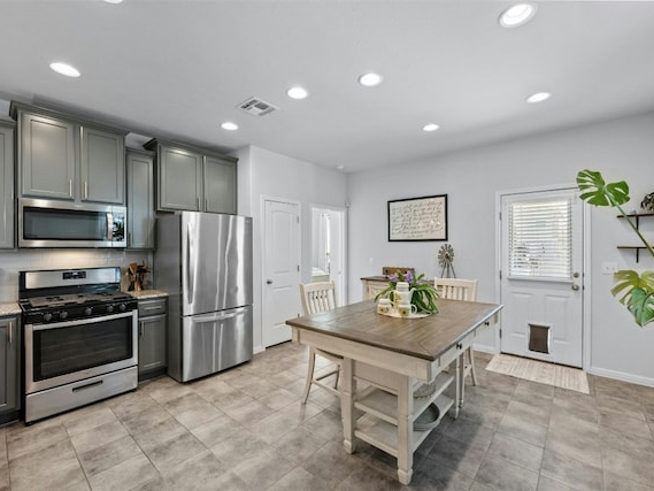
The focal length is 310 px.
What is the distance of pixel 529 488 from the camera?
5.80 ft

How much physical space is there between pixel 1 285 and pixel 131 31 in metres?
2.52

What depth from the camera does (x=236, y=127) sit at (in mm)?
3425

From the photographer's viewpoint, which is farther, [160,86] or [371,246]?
[371,246]

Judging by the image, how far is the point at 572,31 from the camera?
187cm

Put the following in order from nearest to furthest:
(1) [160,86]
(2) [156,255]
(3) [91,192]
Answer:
1. (1) [160,86]
2. (3) [91,192]
3. (2) [156,255]

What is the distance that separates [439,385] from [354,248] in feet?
11.1

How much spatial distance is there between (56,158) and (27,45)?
1056 mm

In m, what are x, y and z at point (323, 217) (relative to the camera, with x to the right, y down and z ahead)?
(-0.06, -0.56, 6.40)

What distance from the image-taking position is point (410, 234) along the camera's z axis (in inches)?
185

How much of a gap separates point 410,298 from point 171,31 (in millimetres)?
2367

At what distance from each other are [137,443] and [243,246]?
2028mm

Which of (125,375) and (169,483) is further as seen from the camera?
(125,375)

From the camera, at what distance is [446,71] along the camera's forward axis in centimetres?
231

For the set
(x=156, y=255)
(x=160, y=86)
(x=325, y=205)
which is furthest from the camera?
(x=325, y=205)

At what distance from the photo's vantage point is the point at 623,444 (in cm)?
212

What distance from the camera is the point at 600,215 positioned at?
126 inches

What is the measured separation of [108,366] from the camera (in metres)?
2.89

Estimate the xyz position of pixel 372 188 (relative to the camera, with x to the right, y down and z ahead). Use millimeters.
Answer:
(776, -958, 5212)

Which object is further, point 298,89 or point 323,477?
point 298,89

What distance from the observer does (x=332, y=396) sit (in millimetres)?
2900

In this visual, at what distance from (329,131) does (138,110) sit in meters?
1.89

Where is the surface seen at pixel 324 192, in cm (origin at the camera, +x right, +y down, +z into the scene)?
(-3, -86, 511)
